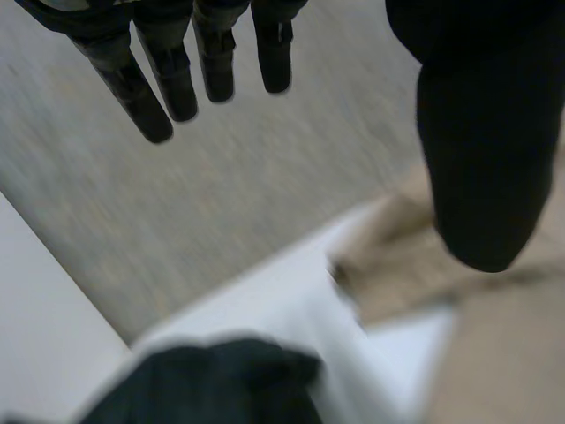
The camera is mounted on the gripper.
The distance between the lens and the spot at pixel (60, 266) is 57cm.
Relative to the camera, the spot at pixel (259, 319) sits at a depth of 48cm.
The 3D distance between the spot at pixel (259, 319) and the spot at pixel (199, 196) comes to 24cm.
The spot at pixel (105, 187) lies at roughly 57cm from the camera.
Along the camera's viewing axis, the spot at pixel (322, 157) is 62cm out.
The vector from the spot at pixel (403, 95) to the spot at pixel (378, 91) has a length of 5cm.
From the lens, the spot at pixel (378, 91) is about 61cm away.
From the lens, the spot at pixel (403, 95) is about 62cm away.
